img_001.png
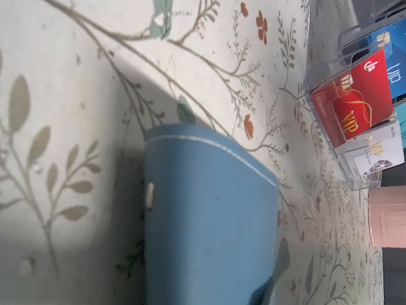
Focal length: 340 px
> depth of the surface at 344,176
Roughly 38.4 cm
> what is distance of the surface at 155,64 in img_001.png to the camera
Roughly 11.6 cm
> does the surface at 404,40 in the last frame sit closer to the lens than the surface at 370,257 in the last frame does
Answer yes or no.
Yes
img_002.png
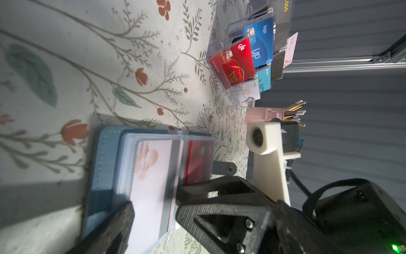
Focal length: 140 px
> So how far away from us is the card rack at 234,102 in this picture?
Roughly 33.9 cm
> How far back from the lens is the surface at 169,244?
Roughly 16.3 cm
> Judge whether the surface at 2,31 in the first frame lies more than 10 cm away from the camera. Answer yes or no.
No
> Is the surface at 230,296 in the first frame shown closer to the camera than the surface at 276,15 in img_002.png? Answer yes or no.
Yes
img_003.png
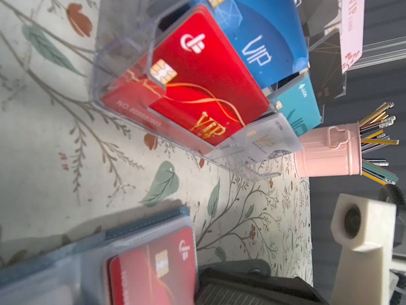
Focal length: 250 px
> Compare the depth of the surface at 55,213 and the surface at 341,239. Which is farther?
The surface at 341,239
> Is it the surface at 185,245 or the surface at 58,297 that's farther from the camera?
The surface at 185,245
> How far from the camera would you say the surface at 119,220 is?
Roughly 12.0 cm
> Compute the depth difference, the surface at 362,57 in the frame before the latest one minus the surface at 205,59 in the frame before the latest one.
Roughly 35.4 cm
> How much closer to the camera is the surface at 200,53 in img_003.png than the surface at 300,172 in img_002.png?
49.9 cm
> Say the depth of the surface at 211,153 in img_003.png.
Roughly 18.9 cm
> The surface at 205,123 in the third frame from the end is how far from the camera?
Roughly 13.9 cm
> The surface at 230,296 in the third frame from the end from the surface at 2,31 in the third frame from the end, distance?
Roughly 7.9 cm
